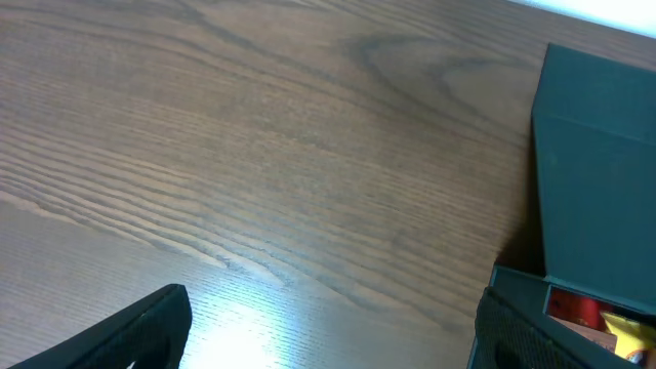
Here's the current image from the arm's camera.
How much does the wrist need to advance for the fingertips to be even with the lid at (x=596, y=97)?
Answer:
Around 28.1 cm
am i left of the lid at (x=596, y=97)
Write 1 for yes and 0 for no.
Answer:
1
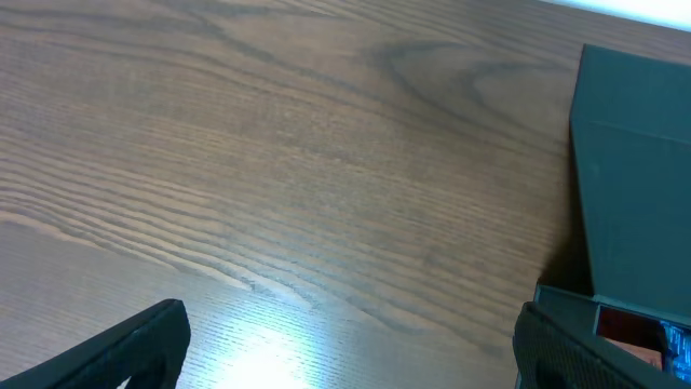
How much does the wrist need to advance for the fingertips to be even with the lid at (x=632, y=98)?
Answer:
Around 27.8 cm
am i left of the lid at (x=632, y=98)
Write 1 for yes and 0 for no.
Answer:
1
